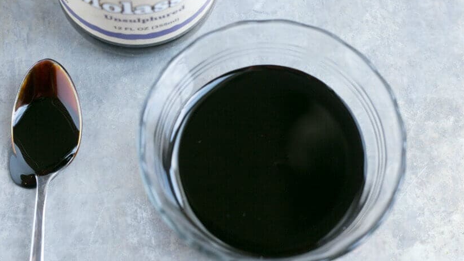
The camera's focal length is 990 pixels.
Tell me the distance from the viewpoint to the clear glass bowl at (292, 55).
About 386 mm.
